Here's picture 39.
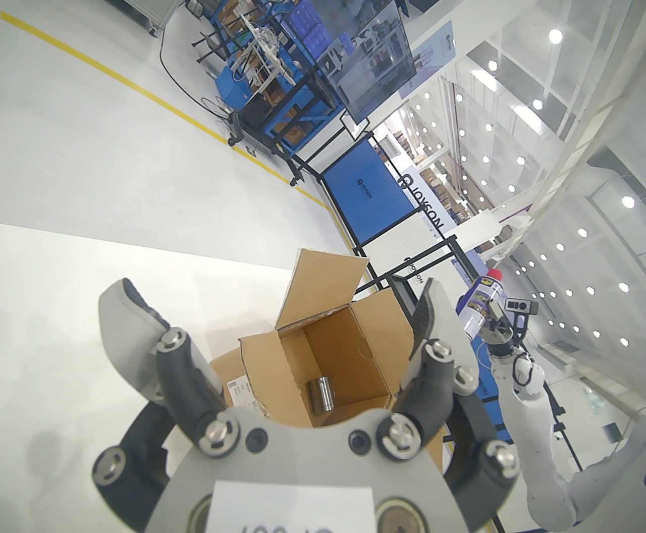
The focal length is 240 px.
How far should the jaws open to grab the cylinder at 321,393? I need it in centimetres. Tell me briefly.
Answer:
Close to 5.7 centimetres.
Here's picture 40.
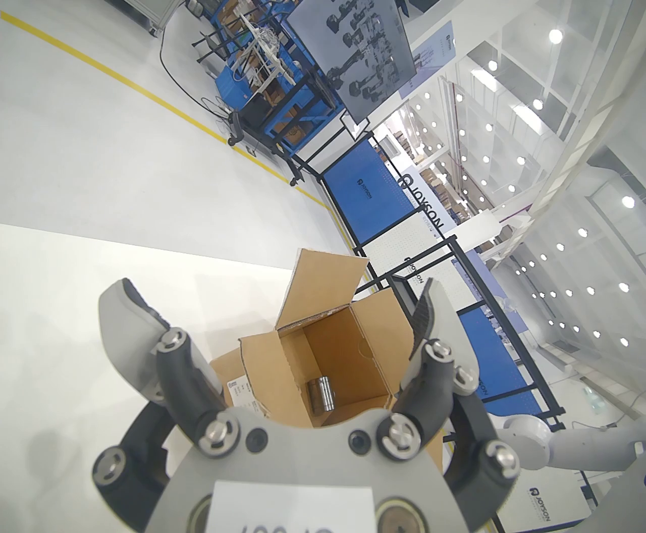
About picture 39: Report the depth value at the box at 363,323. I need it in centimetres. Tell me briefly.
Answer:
About 58.6 centimetres from the camera.
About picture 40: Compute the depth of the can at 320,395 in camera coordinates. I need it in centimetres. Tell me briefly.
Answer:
Roughly 53.8 centimetres from the viewpoint.
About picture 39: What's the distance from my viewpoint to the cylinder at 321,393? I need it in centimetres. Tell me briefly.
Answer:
The camera is 54.3 centimetres from the cylinder at 321,393.
